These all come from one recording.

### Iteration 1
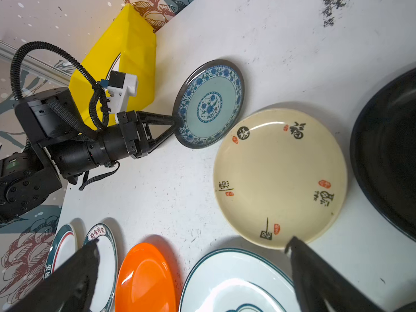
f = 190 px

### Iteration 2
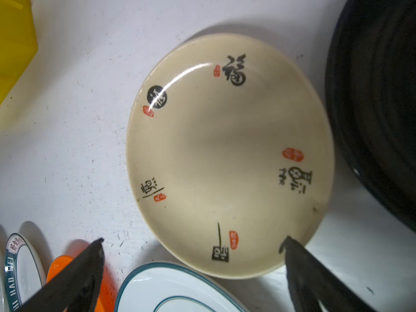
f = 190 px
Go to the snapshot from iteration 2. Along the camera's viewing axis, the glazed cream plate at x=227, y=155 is 0.139 meters out.
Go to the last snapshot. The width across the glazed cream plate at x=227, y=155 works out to 0.150 meters.
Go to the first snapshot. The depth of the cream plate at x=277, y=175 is 0.233 meters.
